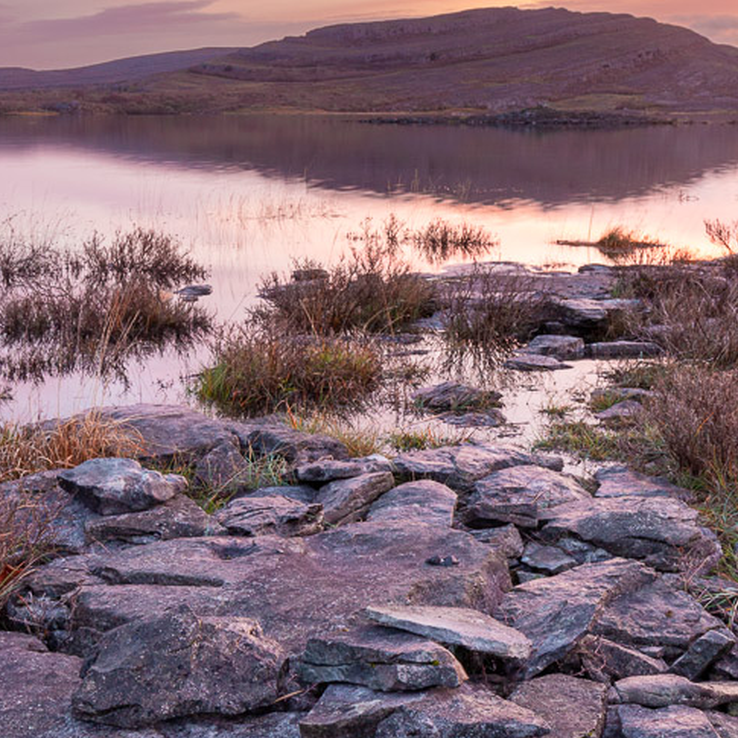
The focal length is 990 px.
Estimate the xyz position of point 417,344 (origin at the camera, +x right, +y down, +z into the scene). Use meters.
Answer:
(0.55, -0.28, 11.27)

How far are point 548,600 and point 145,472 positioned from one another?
2605mm

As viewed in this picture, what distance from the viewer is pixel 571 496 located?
578cm

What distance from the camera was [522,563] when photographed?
4972 millimetres

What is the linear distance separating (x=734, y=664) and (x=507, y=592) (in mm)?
945

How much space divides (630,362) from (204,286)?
6.73 metres

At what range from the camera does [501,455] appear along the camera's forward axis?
6629mm

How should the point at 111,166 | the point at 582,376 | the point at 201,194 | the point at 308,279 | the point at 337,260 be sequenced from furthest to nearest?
the point at 111,166 > the point at 201,194 > the point at 337,260 > the point at 308,279 > the point at 582,376

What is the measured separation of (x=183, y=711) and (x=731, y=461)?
13.5ft

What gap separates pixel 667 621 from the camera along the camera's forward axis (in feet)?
13.7

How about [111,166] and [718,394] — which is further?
[111,166]

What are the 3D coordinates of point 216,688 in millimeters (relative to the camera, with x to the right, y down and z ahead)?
(-506, 1061, 3244)

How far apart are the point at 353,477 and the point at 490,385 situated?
376 cm

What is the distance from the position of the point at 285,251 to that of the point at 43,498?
12467 mm

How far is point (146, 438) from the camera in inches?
273

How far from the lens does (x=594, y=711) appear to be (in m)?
3.29

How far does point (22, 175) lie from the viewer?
28.7 m

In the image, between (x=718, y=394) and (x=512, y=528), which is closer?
(x=512, y=528)

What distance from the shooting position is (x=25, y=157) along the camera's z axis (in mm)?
34647

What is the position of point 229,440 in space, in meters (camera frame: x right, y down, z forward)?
(-0.99, 0.50, 6.90)

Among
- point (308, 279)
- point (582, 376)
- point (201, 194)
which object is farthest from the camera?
point (201, 194)

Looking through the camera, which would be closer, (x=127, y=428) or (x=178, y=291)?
(x=127, y=428)

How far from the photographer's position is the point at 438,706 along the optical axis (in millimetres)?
3004
